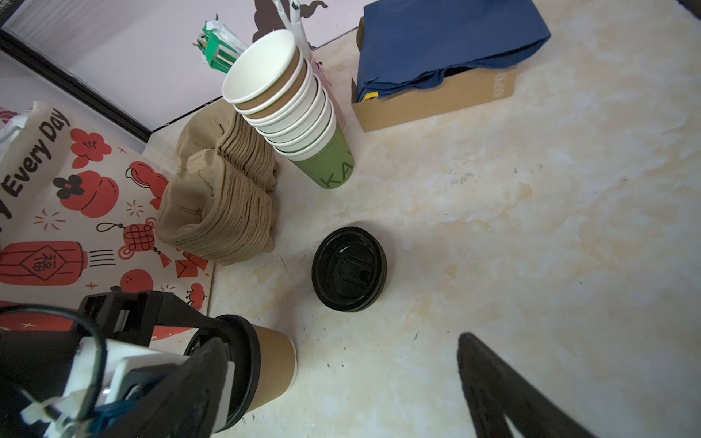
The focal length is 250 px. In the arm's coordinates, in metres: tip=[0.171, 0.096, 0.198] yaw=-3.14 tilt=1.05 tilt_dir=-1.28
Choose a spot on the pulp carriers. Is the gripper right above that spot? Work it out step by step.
Pulp carriers: pixel (219, 204)
Going straight down, the gripper lands at: (427, 358)
Offset right in the image: about -0.182 m
Offset up in the image: about 0.138 m
Image right, in the arm's axes = (cos(yaw), sin(yaw)) = (cos(-3.14), sin(-3.14)) = (-1.000, -0.002)
Image up, in the arm's axes = (-sin(yaw), cos(yaw)) = (0.002, -1.000)
Move = offset right * image right + offset up * image up = -0.182 * (-1.000, -0.002) + 0.138 * (0.002, -1.000) = (0.182, -0.138) m
Target = tip + move = (0.171, 0.096) + (0.182, -0.138) = (0.353, -0.042) m
Distance to move = sqrt(0.182^2 + (-0.138)^2) = 0.228 m
Lined up (within 0.02 m)? 0.228 >= 0.02, so no
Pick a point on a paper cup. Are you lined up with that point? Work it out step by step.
Paper cup: pixel (275, 364)
Going straight down, the gripper lands at: (427, 358)
Offset right in the image: about -0.143 m
Offset up in the image: about -0.007 m
Image right, in the arm's axes = (cos(yaw), sin(yaw)) = (cos(-3.14), sin(-3.14)) = (-1.000, -0.002)
Image up, in the arm's axes = (-sin(yaw), cos(yaw)) = (0.002, -1.000)
Move = offset right * image right + offset up * image up = -0.143 * (-1.000, -0.002) + (-0.007) * (0.002, -1.000) = (0.143, 0.007) m
Target = tip + move = (0.171, 0.096) + (0.143, 0.007) = (0.314, 0.103) m
Distance to move = sqrt(0.143^2 + 0.007^2) = 0.143 m
Lined up (within 0.02 m)? 0.143 >= 0.02, so no
